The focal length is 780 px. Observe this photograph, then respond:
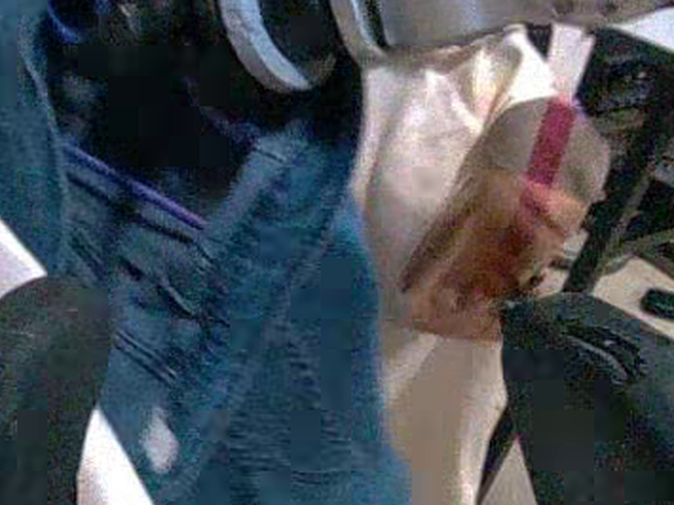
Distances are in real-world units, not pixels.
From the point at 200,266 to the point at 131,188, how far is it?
0.136 ft

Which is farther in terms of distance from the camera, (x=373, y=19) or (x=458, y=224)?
(x=458, y=224)

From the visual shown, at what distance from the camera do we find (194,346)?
0.984 feet

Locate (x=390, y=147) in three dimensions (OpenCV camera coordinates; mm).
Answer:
(31, -62, 466)

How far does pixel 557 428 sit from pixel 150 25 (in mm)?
208

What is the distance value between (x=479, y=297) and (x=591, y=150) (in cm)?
10.5

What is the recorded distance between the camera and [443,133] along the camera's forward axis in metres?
0.46

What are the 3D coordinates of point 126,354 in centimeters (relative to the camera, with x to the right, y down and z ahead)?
(-8.7, 4.2, 31.1)

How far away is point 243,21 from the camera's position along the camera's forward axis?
0.23 metres

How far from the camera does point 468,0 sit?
0.22 meters

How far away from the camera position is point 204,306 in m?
0.30

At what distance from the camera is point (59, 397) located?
0.08 m

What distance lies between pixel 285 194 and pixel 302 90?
42 millimetres

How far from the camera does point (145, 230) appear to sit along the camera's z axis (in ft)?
0.99

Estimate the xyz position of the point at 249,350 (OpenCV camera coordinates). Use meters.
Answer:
(-0.033, 0.037, 0.291)

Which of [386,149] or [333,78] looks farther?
[386,149]

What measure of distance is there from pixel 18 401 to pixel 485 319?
436 millimetres

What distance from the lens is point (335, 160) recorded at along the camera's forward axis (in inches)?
10.81

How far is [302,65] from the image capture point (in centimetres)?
25.0

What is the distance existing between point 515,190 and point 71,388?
15.13 inches
